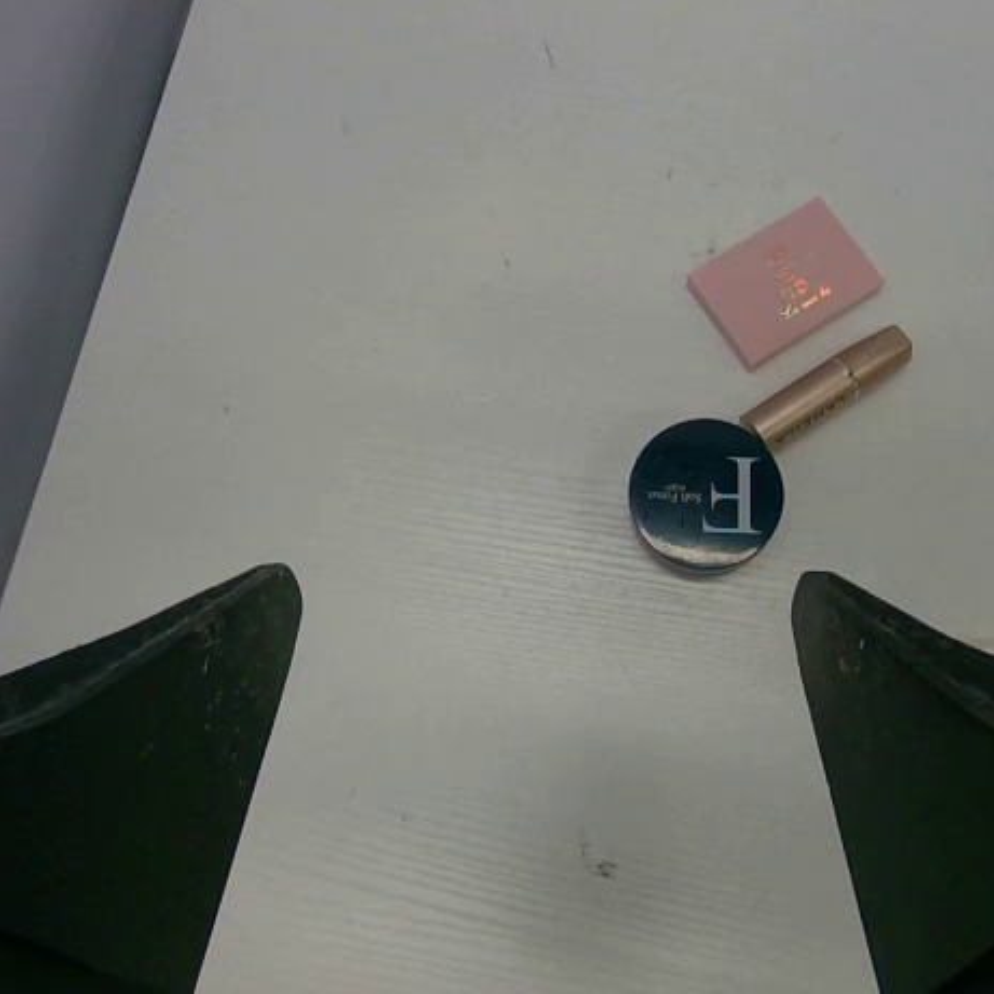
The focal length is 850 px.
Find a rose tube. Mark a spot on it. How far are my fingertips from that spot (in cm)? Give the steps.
Where the fingertips would meet: pixel (544, 586), depth: about 14.9 cm
Rose tube: pixel (824, 382), depth: about 35.8 cm
Ahead = object depth - fingertip depth = 35.8 - 14.9 = 20.9 cm
Right of the fingertips: about 11.1 cm
Down from the fingertips: about -6.3 cm
Straight-line distance = sqrt(ahead^2 + right^2 + down^2) = sqrt(20.9^2 + 11.1^2 + (-6.3)^2) = 24.5 cm
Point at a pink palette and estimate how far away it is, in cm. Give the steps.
Position in the image: (785, 283)
Edges: (716, 325), (853, 239)
Size in pixels = sqrt((853 - 716)^2 + (325 - 239)^2) = 162 px
Physical size: about 7.5 cm
Depth = focal length * physical size / size in pixels = 850 * 7.5 / 162 = 39.4 cm
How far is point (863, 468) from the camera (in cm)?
36.6
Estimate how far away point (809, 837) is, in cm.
33.5
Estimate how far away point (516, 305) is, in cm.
39.1
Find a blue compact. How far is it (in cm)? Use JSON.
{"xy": [703, 492], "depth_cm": 34.2}
